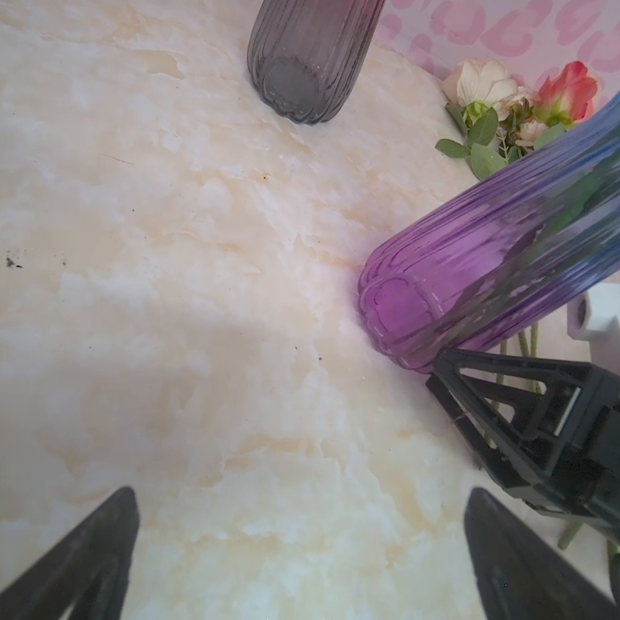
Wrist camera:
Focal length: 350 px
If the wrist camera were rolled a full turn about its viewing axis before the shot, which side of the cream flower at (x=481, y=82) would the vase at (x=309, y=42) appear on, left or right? Left
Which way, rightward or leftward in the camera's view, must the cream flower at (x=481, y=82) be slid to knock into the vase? Leftward
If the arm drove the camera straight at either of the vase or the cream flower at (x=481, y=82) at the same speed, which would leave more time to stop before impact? The cream flower
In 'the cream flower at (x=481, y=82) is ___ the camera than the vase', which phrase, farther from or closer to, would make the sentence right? Farther from
